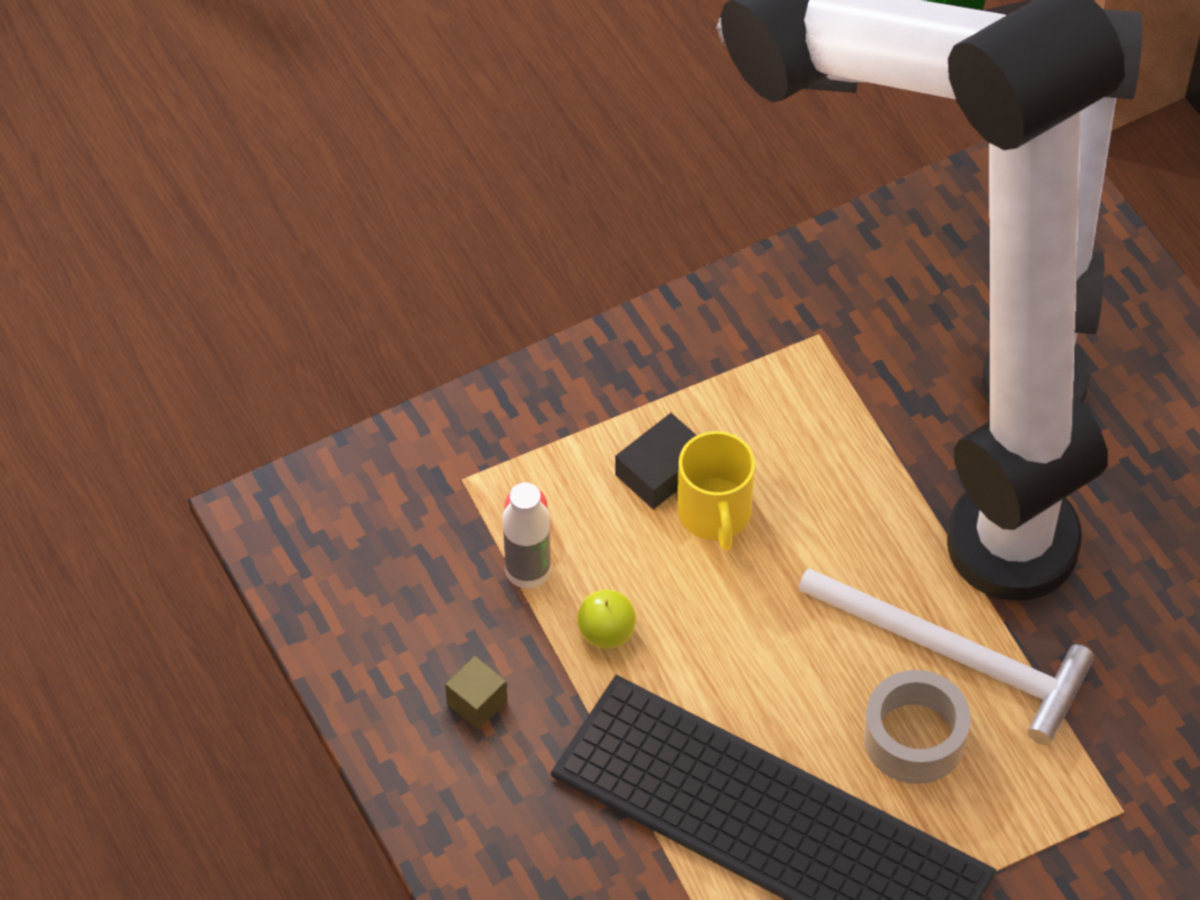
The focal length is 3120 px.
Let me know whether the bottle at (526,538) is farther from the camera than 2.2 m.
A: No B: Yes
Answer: B
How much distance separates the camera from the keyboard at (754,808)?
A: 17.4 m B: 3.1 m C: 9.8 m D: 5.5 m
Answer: B
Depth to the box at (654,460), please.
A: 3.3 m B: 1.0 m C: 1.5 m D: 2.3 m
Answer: A
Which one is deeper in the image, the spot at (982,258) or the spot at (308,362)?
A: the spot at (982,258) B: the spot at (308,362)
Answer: B
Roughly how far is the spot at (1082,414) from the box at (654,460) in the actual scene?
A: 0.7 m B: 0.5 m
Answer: B
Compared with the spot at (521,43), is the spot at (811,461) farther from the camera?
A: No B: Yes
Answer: A
